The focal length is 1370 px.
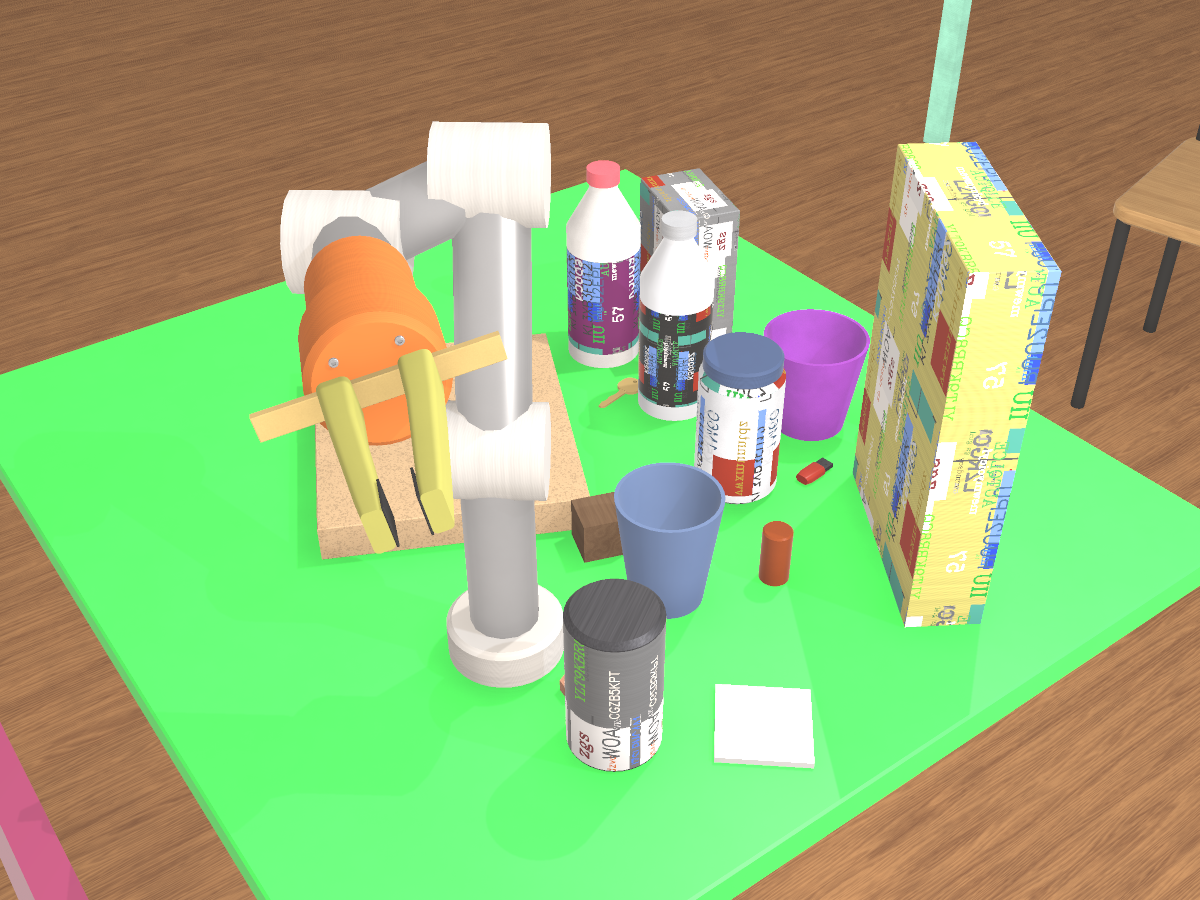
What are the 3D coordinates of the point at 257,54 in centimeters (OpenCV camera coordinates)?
(-110.6, -127.7, 442.3)

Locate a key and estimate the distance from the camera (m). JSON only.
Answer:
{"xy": [623, 389], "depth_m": 1.275}

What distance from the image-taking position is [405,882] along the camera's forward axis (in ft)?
2.797

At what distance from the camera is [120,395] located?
1275mm

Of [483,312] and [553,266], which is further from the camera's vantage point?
[553,266]

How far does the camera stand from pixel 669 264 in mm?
1158

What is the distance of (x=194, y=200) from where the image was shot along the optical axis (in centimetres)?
360.7

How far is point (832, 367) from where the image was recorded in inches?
45.36

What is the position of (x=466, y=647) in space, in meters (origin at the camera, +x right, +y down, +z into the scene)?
(-0.094, 0.140, 0.968)

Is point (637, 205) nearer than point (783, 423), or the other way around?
point (783, 423)

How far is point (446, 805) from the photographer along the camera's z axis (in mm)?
900

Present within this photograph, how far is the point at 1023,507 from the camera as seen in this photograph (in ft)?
3.744

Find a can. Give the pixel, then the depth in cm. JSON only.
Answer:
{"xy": [614, 673], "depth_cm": 85.9}

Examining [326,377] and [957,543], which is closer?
[326,377]

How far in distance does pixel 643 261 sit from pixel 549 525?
1.094 ft

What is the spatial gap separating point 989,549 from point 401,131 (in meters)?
3.237

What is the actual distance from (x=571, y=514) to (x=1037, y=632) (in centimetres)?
36.9

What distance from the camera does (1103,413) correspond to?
2831mm

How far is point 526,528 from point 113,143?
11.092 ft
